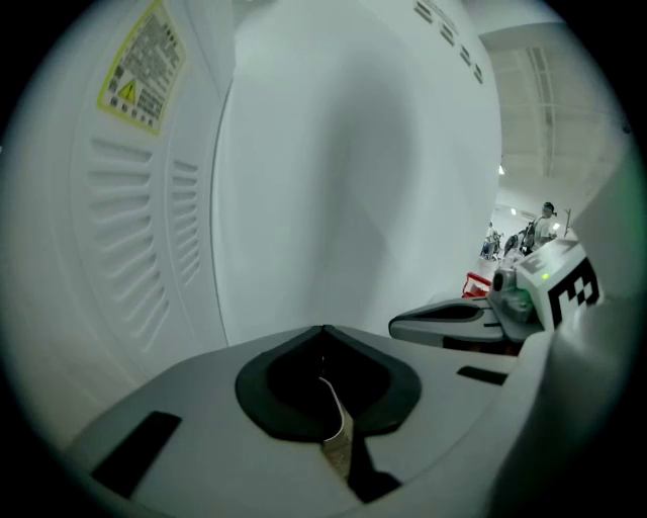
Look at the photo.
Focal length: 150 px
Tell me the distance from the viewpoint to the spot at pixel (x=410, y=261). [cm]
37.8 cm
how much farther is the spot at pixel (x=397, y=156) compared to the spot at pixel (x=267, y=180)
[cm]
5.2 cm
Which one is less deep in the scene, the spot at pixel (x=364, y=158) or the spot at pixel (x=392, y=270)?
the spot at pixel (x=364, y=158)
